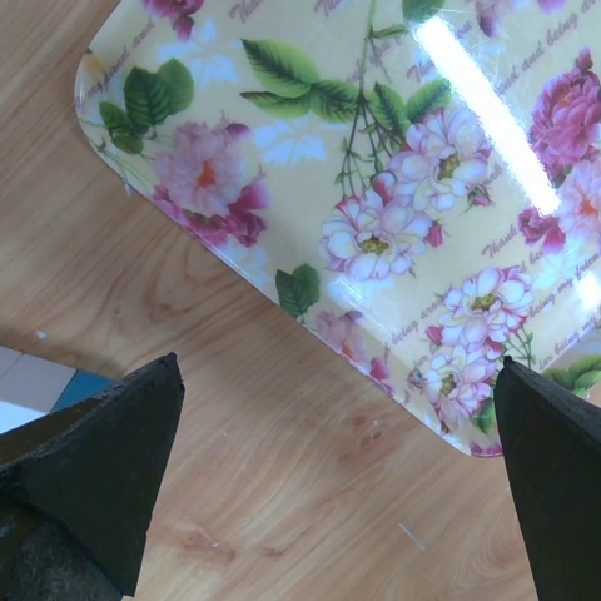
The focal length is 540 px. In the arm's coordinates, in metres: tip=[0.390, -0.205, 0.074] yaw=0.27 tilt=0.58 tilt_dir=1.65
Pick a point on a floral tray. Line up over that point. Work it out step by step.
Floral tray: pixel (478, 174)
Spot straight below the gripper: (321, 310)
Error right in the image ≈ 0.058 m
Error up in the image ≈ 0.047 m
Image right, in the arm's axes = (cos(yaw), sin(yaw)) = (cos(0.27), sin(0.27)) = (0.964, 0.267)
Image up, in the arm's axes = (-sin(yaw), cos(yaw)) = (-0.267, 0.964)
Move = error right × image right + error up × image up = 0.058 × (0.964, 0.267) + 0.047 × (-0.267, 0.964) = (0.043, 0.061) m
New position = tip + move = (0.390, -0.205) + (0.043, 0.061) = (0.433, -0.144) m
Length of the move = √(0.043² + 0.061²) = 0.075 m
Lined up already (within 0.02 m)? 0.075 ≥ 0.02, so no
